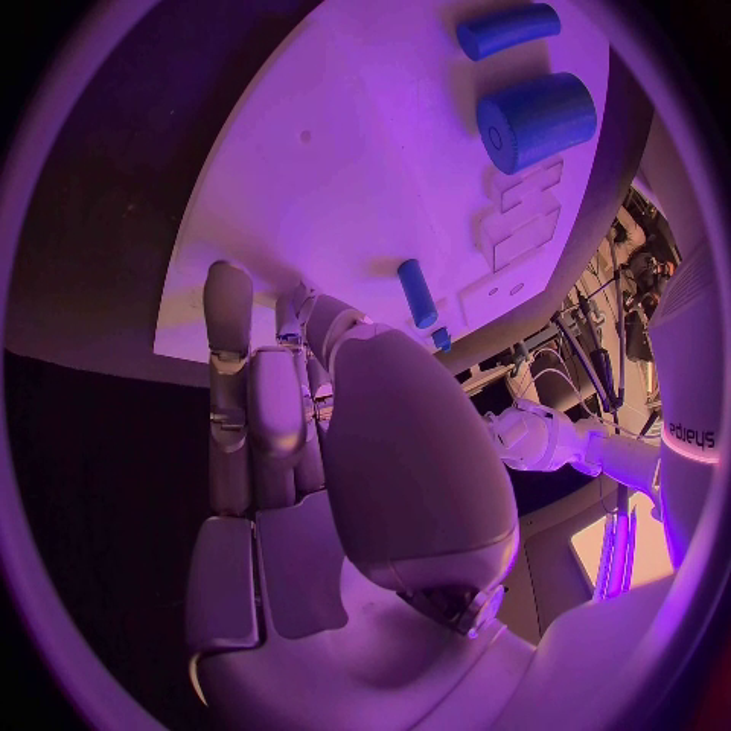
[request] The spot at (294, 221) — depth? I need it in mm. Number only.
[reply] 98
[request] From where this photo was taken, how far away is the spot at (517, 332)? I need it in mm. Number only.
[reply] 475
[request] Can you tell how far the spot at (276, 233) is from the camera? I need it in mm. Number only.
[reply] 100
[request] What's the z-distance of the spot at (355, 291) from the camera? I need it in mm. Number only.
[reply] 164
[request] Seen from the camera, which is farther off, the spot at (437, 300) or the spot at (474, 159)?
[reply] spot at (437, 300)
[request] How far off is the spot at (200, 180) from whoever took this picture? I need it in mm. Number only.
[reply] 60
